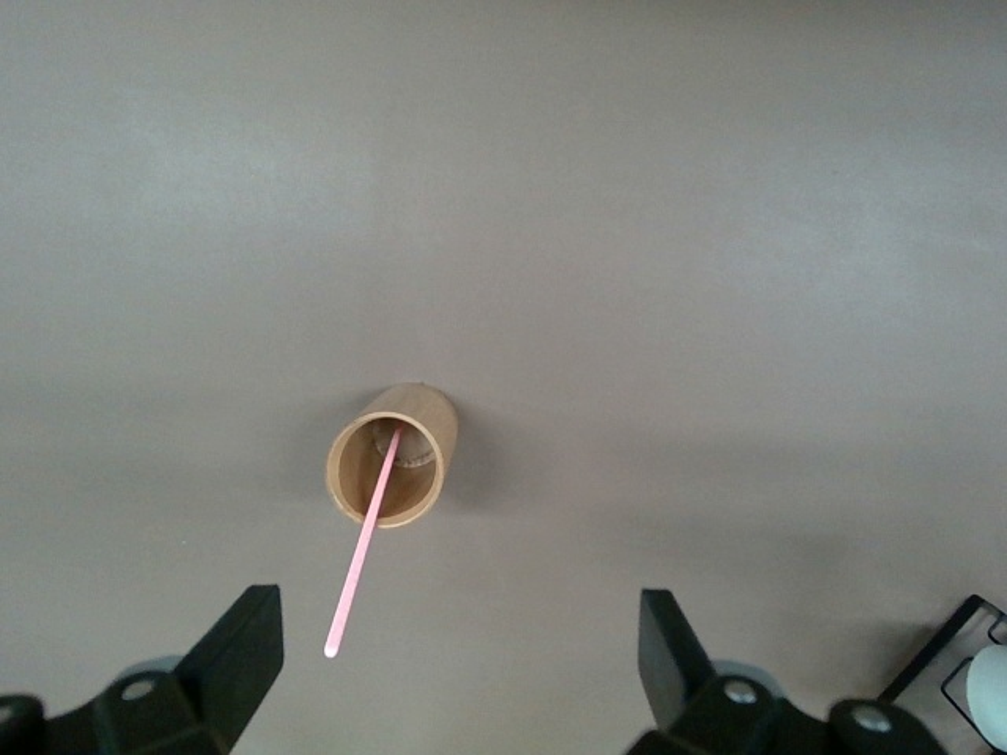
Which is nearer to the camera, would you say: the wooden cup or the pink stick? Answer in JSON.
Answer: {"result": "pink stick"}
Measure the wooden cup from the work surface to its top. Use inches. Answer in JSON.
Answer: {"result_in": 4.7}
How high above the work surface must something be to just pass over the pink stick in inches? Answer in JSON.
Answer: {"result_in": 8.0}
